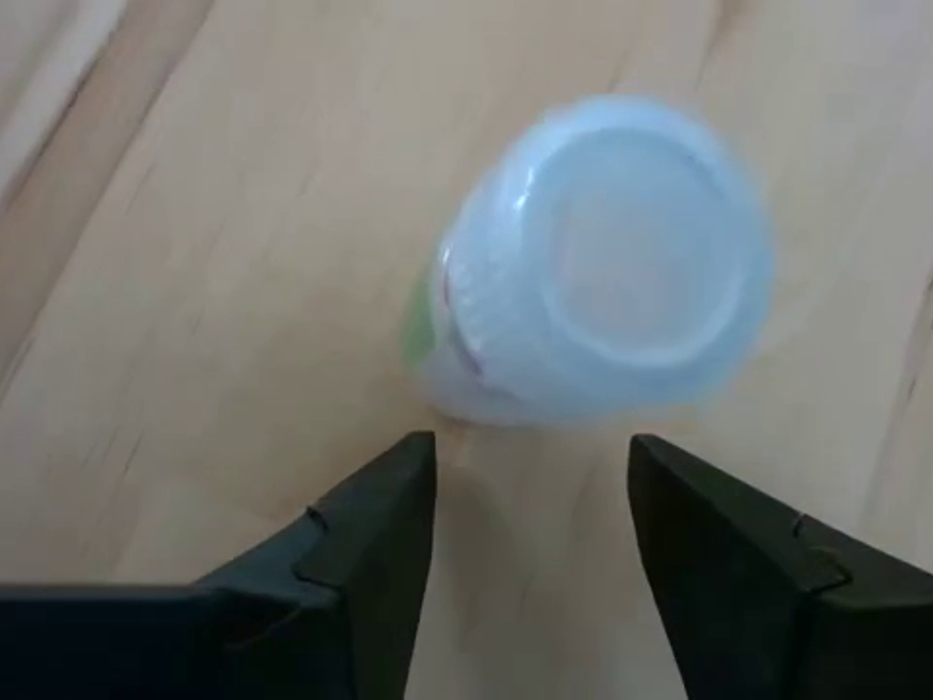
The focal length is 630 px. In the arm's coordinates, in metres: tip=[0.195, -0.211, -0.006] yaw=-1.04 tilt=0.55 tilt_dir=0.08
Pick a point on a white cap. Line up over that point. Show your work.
White cap: pixel (601, 263)
Going straight down, the gripper lands at: (526, 463)
Error right in the image ≈ -0.013 m (measured parallel to the ground, though from here the point appears right of the landing spot)
Error up in the image ≈ 0.019 m
Image right, in the arm's axes = (cos(yaw), sin(yaw)) = (cos(-1.04), sin(-1.04)) = (0.506, -0.862)
Image up, in the arm's axes = (-sin(yaw), cos(yaw)) = (0.862, 0.506)
Move = error right * image right + error up * image up = -0.013 * (0.506, -0.862) + 0.019 * (0.862, 0.506) = (0.010, 0.021) m
Target = tip + move = (0.195, -0.211) + (0.010, 0.021) = (0.205, -0.190) m
Distance to move = sqrt(0.010^2 + 0.021^2) = 0.023 m
Lined up before the move (within 0.02 m)? 0.023 >= 0.02, so no
